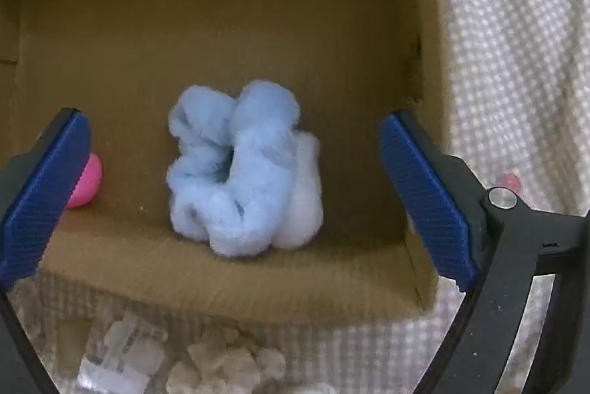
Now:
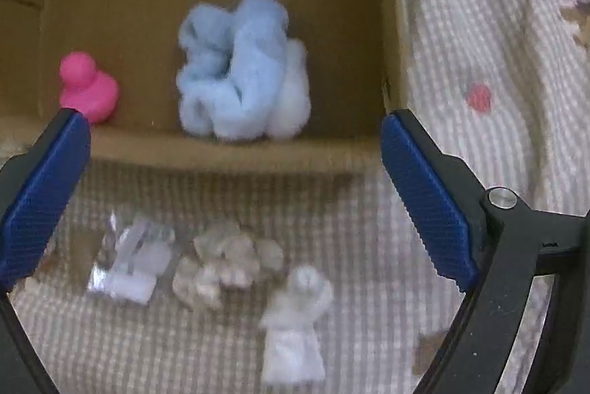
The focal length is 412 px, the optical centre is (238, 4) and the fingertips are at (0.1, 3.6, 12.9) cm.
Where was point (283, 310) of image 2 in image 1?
out of view
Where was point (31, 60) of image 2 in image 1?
[6, 124]
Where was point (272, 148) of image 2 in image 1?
[279, 266]
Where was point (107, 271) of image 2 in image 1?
[96, 366]
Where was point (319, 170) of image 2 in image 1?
[333, 317]
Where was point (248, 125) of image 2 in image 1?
[251, 244]
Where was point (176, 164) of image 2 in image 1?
[167, 300]
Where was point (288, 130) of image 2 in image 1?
[298, 240]
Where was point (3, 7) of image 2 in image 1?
out of view
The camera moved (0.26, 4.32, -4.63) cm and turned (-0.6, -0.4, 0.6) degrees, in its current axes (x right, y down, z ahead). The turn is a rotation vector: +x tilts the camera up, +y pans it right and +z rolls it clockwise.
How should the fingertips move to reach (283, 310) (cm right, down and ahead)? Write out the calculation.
Same point in image 1: out of view, so can't triangulate
Depth by eye ~ 16.9 cm
Right of the camera ~ 2.3 cm
Down from the camera ~ 15.8 cm
Offset = (right, down, depth) - fingertips = (2.3, 15.8, 16.9) - (0.1, 3.6, 12.9) = (2.2, 12.2, 4.0) cm
If I closed now, would that point be between the fingertips? no
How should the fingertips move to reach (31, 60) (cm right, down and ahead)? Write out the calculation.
Same point in image 1: (6, 124)
Lens distortion: too large to triangulate
Depth by eye ~ 31.5 cm
Right of the camera ~ -17.5 cm
Down from the camera ~ 4.7 cm
Offset = (right, down, depth) - fingertips = (-17.5, 4.7, 31.5) - (0.1, 3.6, 12.9) = (-17.6, 1.1, 18.6) cm
If I closed now, would that point be between the fingertips? no
